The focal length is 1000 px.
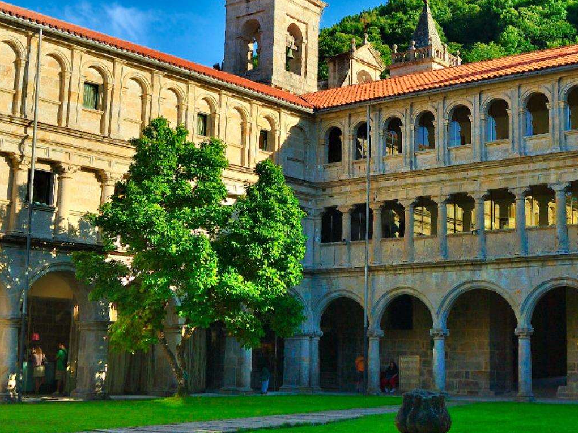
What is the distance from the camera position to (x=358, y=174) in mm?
34879

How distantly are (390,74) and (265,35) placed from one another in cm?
1985

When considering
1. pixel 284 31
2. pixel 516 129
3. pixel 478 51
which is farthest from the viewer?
pixel 478 51

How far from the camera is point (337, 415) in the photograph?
69.5 ft

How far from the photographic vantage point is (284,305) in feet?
90.3

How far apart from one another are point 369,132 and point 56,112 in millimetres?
10655

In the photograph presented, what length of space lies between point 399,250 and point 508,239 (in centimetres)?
397

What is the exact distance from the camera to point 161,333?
87.1 ft

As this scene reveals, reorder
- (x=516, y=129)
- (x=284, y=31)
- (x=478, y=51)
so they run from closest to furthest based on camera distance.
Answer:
(x=516, y=129) < (x=284, y=31) < (x=478, y=51)

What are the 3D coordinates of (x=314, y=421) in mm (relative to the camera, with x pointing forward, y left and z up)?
(18907, -488, -3858)

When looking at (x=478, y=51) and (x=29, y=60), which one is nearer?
(x=29, y=60)

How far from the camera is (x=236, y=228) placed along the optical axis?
26395 millimetres

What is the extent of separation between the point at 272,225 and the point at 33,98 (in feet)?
25.1

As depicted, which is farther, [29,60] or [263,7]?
[263,7]

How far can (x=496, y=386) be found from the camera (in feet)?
110

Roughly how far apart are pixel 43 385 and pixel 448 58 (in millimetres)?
36831

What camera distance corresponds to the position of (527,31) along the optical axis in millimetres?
78437

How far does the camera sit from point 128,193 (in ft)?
85.6

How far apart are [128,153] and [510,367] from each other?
14838mm

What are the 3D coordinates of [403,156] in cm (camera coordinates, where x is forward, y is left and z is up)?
(3372, -386, 203)

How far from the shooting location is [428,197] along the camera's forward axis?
3291cm

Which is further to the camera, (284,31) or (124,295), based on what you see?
(284,31)

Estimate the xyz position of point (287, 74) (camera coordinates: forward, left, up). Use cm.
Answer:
(4395, 9, 626)
